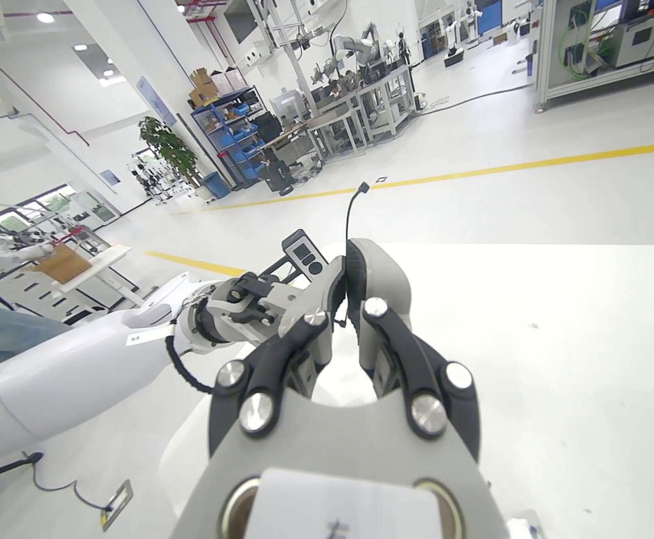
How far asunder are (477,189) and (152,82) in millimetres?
5308

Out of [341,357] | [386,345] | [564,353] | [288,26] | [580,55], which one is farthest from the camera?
[288,26]

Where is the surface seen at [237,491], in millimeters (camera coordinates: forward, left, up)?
(48, 23, -50)

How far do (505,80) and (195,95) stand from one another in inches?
202.68

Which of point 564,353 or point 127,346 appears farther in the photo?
point 564,353

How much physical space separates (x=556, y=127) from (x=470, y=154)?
68.8 centimetres

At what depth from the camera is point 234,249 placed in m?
2.85

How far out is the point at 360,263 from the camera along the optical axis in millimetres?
106

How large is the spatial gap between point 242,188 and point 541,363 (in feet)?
18.58

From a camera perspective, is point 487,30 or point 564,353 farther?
point 487,30

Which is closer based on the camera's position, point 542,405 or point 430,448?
point 430,448

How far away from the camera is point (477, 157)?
222.2 cm

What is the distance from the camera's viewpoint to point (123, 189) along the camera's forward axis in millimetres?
5552

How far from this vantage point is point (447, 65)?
501.0 cm

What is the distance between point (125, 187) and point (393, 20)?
6.94m

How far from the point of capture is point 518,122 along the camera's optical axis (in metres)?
2.41

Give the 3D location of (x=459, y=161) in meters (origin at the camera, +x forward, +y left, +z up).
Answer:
(2.303, -1.147, 0.920)

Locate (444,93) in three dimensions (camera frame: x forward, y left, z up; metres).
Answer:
(4.238, -1.820, 2.966)

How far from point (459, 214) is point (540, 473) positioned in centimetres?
171.1

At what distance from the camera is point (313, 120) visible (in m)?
3.85

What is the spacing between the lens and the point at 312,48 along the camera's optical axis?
3.83 m

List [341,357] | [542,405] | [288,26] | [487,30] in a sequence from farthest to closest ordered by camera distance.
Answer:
[487,30] → [288,26] → [341,357] → [542,405]

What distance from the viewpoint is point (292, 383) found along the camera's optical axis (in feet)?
0.24
